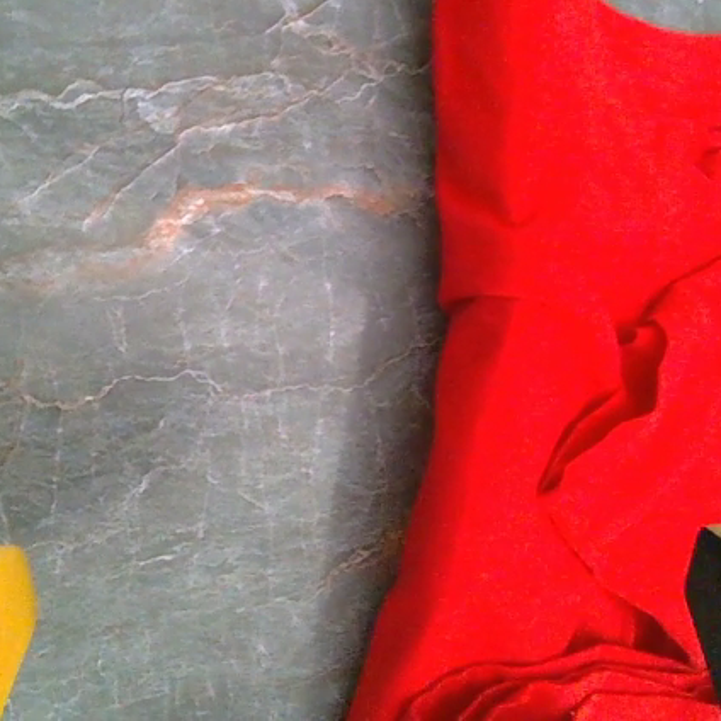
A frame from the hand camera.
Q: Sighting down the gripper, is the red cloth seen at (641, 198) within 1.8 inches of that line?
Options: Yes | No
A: No
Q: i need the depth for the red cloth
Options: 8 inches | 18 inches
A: 8 inches
